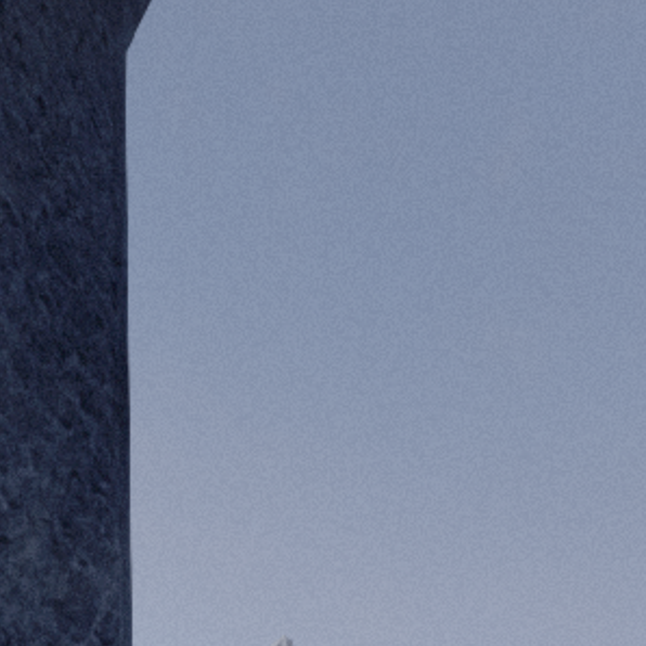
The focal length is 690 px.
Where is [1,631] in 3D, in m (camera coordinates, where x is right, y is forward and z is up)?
(-1.70, 3.52, -1.61)

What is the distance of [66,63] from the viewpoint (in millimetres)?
3859

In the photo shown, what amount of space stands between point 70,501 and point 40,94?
7.96ft

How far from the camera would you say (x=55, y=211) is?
3.82 m

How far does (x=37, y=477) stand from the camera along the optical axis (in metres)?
3.77

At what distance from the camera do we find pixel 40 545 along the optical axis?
3.81 meters

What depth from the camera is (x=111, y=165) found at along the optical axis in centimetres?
440

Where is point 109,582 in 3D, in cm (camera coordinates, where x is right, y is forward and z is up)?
(-144, 455, -169)

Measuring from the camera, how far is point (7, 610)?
3.56 m

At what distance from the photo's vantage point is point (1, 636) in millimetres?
3523

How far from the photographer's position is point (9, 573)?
140 inches

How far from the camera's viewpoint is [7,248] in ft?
11.3

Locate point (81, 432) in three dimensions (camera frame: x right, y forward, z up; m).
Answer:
(-1.52, 4.16, -0.67)

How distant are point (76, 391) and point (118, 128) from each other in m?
1.78
